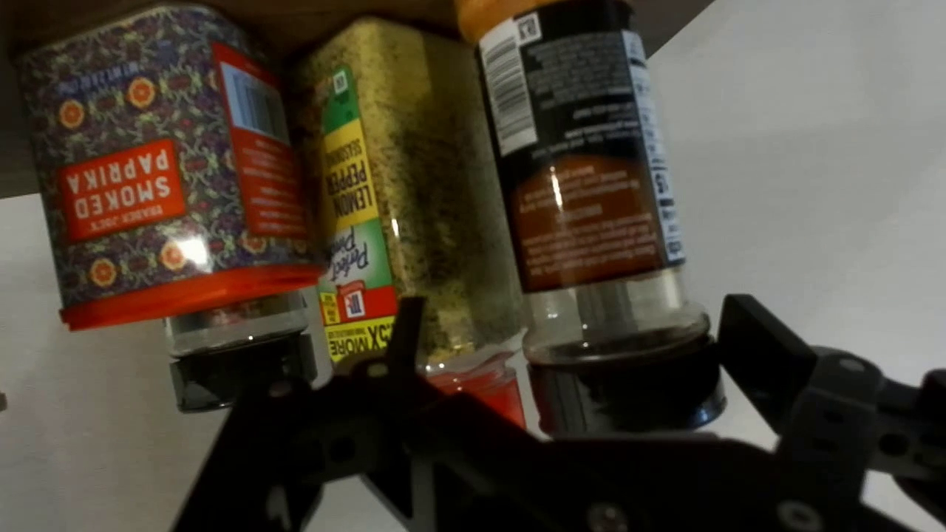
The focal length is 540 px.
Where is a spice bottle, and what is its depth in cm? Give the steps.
Location: (616, 322)
Opposite edges: (509, 225), (672, 193)
Apparent size = √((672 − 509)² + (225 − 193)²) = 166 px
Real size ≈ 4.5 cm
Distance = focal length × real size / apparent size = 540 × 4.5 / 166 = 14.6 cm
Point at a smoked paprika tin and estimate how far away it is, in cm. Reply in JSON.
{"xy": [168, 172], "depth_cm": 14.5}
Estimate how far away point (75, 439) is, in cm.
37.4
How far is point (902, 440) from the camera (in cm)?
11.3
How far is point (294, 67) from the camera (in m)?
0.19
